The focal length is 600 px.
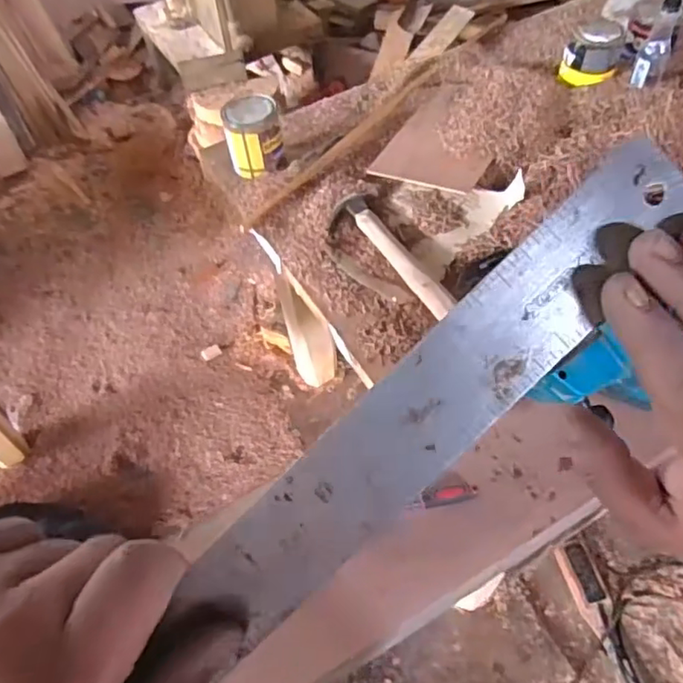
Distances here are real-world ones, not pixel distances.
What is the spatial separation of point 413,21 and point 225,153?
5.507ft

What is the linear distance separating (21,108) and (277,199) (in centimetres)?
188.0

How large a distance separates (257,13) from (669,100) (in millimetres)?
1540

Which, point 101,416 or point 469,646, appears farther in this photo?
point 101,416

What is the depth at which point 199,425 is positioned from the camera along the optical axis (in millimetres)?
1713

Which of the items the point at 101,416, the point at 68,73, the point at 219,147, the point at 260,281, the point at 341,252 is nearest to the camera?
the point at 341,252

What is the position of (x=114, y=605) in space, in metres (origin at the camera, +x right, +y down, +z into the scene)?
(-0.077, 0.090, 0.202)

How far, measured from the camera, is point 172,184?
231.9cm

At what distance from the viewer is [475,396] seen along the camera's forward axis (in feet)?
0.759

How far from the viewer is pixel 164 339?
73.57 inches

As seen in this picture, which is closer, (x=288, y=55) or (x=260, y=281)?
(x=260, y=281)

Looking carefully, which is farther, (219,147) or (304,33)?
(304,33)

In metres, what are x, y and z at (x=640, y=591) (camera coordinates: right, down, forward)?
(0.708, 0.590, 1.408)

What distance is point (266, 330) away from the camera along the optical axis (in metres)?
1.788

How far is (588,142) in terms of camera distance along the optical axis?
1.087 meters

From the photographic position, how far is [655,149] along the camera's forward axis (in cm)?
104.5

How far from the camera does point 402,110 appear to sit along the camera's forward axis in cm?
122.2

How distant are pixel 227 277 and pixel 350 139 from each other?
3.070ft

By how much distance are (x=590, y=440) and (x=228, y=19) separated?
2.249 m

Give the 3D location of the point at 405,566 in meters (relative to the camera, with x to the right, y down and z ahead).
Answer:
(0.068, 0.240, 0.636)

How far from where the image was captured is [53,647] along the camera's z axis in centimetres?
18.7

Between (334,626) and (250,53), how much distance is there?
2.088 metres

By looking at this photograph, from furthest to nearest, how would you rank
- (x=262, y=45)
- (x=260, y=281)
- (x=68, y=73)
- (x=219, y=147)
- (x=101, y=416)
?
(x=68, y=73) > (x=262, y=45) > (x=260, y=281) > (x=101, y=416) > (x=219, y=147)
